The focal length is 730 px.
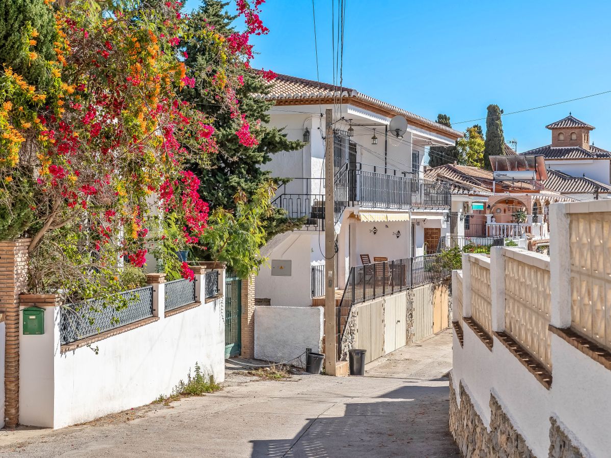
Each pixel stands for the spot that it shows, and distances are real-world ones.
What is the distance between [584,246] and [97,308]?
8073 millimetres

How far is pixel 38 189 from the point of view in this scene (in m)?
10.0

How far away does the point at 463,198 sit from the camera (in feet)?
128

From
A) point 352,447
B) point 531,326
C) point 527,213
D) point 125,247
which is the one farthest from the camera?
point 527,213

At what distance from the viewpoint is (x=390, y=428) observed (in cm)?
1110

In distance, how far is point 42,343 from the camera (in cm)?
947

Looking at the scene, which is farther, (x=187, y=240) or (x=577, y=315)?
(x=187, y=240)

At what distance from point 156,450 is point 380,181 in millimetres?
19548

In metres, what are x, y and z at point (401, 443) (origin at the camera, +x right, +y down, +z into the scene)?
(1.30, 2.90, 9.93)

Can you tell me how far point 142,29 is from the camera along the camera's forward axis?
32.0 feet

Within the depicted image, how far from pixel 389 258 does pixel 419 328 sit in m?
5.55

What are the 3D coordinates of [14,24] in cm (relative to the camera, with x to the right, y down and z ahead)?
(-380, -267, 952)

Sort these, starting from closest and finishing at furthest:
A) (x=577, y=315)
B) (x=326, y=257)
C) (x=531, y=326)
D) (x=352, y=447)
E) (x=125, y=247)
(x=577, y=315) → (x=531, y=326) → (x=352, y=447) → (x=125, y=247) → (x=326, y=257)

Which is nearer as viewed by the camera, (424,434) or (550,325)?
(550,325)

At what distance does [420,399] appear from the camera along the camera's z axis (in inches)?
599

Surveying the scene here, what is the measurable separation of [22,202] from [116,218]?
1.55m

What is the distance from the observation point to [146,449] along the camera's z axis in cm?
876

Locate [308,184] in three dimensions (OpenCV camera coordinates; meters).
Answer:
(0.09, -1.45, 23.80)

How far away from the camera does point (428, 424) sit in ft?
39.0

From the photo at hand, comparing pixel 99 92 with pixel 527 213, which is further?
pixel 527 213

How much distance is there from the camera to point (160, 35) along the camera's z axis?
10567 millimetres

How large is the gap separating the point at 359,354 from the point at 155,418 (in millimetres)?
9991

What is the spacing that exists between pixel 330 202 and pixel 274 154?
20.9 feet
